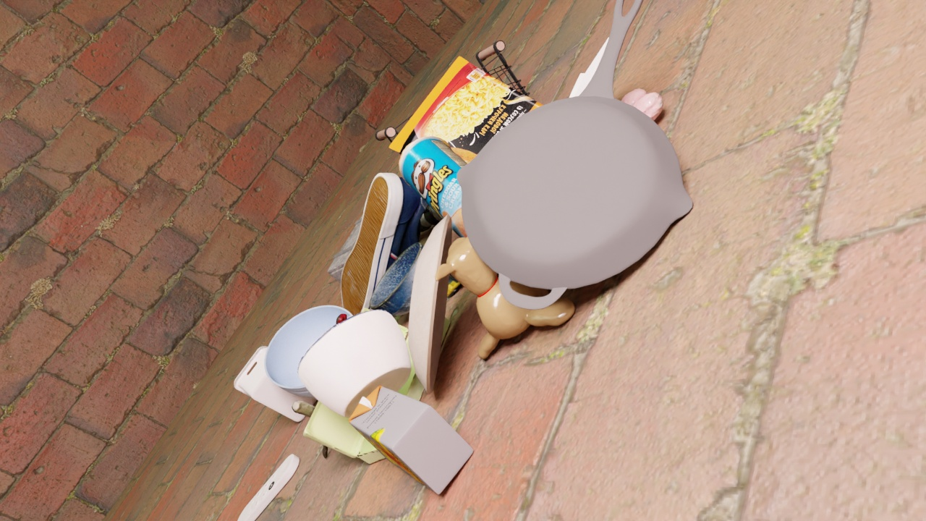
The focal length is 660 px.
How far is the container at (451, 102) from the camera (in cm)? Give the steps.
Edge pixels: (376, 139), (502, 40)
True size ~ 26.7 cm
Size in the image = sqrt((502 - 376)**2 + (139 - 40)**2) = 160 px
Distance from the camera = focal length * true size / size in the image = 660 * 26.7 / 160 = 110.1 cm
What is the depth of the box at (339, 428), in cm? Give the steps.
Edge pixels: (303, 435), (424, 389)
True size ~ 15.1 cm
Size in the image = sqrt((424 - 303)**2 + (435 - 389)**2) = 129 px
Distance from the camera = focal length * true size / size in the image = 660 * 15.1 / 129 = 77.3 cm
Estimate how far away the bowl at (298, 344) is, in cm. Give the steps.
Edge pixels: (332, 305), (289, 392)
True size ~ 14.8 cm
Size in the image = sqrt((332 - 289)**2 + (392 - 305)**2) = 97 px
Distance from the camera = focal length * true size / size in the image = 660 * 14.8 / 97 = 100.7 cm
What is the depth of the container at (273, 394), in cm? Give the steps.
Edge pixels: (249, 359), (300, 422)
True size ~ 12.9 cm
Size in the image = sqrt((300 - 249)**2 + (422 - 359)**2) = 81 px
Distance from the camera = focal length * true size / size in the image = 660 * 12.9 / 81 = 105.1 cm
